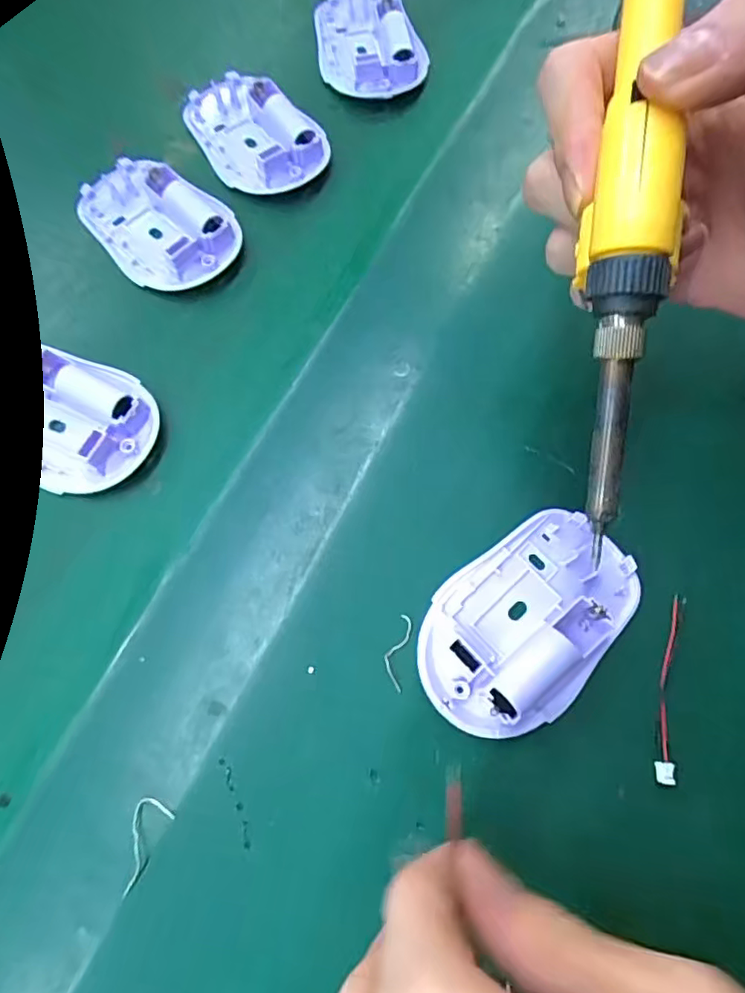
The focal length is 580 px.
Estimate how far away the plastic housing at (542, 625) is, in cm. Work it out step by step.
Edge pixels: (606, 536), (445, 719)
Actual span: about 9.4 cm
Apparent span = sqrt((606 - 445)^2 + (719 - 536)^2) = 244 px
Depth = focal length * actual span / apparent span = 580 * 9.4 / 244 = 22.3 cm
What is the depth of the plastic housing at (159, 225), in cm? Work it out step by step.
Edge pixels: (116, 161), (215, 280)
Actual span: about 7.8 cm
Apparent span = sqrt((215 - 116)^2 + (280 - 161)^2) = 155 px
Depth = focal length * actual span / apparent span = 580 * 7.8 / 155 = 29.2 cm
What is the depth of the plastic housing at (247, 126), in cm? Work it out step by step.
Edge pixels: (224, 74), (296, 190)
Actual span: about 7.3 cm
Apparent span = sqrt((296 - 224)^2 + (190 - 74)^2) = 137 px
Depth = focal length * actual span / apparent span = 580 * 7.3 / 137 = 30.9 cm
